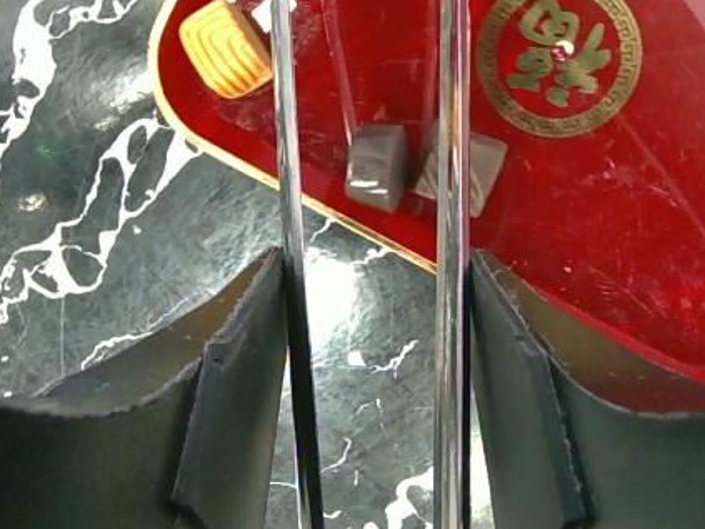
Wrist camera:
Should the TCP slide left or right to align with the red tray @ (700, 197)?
right
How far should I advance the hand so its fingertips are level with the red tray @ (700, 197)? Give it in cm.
5.8 cm
